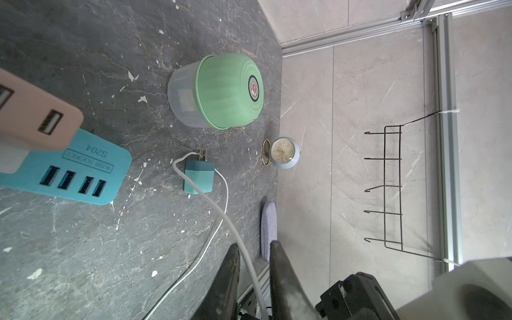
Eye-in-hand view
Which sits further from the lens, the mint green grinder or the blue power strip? The mint green grinder.
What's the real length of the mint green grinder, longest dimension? Roughly 5 inches.
